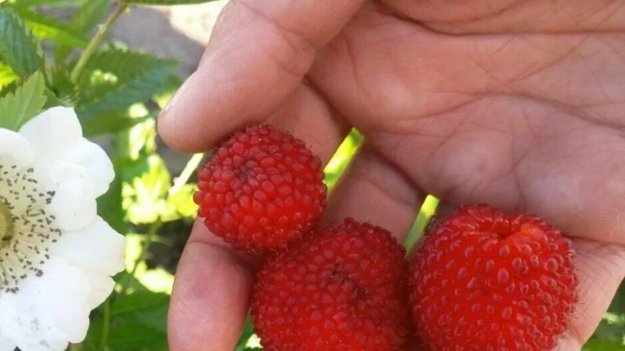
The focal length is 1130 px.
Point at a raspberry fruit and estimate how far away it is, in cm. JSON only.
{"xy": [492, 287], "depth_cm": 23.4}
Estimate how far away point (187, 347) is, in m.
0.249
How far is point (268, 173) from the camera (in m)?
0.241
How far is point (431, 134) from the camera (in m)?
0.286
